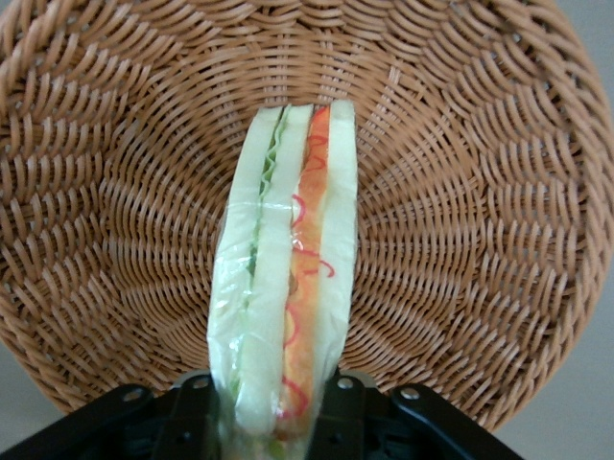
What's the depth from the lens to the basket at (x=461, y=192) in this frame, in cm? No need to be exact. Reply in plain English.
20 cm, roughly.
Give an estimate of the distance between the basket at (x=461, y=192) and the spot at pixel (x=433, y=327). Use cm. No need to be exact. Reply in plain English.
Approximately 9 cm.
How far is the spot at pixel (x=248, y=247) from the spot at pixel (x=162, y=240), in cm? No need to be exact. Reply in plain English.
My estimate is 10 cm.
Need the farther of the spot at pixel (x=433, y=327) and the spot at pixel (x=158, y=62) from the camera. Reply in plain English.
My answer is the spot at pixel (x=433, y=327).
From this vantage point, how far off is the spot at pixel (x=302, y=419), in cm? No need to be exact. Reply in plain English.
Looks like 11 cm.
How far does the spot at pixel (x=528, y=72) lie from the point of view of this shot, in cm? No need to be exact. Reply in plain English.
The depth is 15 cm.
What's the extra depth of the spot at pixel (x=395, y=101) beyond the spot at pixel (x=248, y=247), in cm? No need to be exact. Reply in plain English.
Just about 6 cm.
